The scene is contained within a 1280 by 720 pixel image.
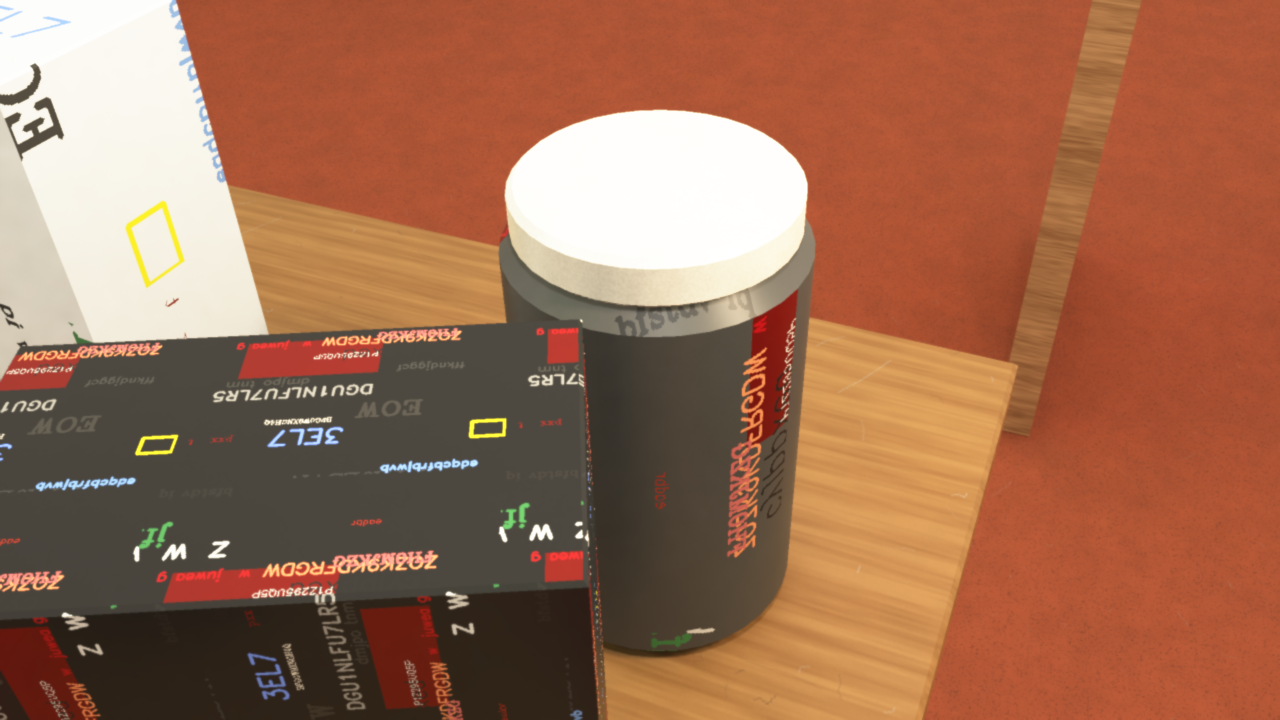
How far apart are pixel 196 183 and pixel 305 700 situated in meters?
0.200

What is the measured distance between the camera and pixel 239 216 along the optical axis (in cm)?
58.6

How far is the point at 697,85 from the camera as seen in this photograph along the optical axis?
6.855 ft

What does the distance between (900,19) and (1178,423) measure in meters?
1.194

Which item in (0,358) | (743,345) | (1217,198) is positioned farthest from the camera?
(1217,198)

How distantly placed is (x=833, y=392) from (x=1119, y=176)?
152.9cm

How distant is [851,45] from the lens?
220.8 centimetres

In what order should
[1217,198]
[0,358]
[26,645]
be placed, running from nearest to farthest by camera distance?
1. [26,645]
2. [0,358]
3. [1217,198]

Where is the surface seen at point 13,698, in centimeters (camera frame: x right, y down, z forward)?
(-9.6, 5.2, 17.9)

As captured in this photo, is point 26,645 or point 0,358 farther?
point 0,358

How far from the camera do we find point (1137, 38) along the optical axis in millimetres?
2207

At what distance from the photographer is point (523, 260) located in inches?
11.91

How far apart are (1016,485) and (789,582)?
978mm

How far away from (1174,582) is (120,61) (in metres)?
1.157

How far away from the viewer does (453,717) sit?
18.8 cm

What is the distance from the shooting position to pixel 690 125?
332mm

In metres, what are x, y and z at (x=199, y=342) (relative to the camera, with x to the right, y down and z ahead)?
(-0.081, -0.003, 0.216)

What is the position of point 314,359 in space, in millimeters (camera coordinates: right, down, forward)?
(-59, 0, 211)

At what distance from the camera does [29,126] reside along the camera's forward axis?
0.928ft

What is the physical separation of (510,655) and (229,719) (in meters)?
0.047

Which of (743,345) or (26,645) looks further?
(743,345)

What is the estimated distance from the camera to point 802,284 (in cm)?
30.6

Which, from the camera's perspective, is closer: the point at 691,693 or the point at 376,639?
the point at 376,639
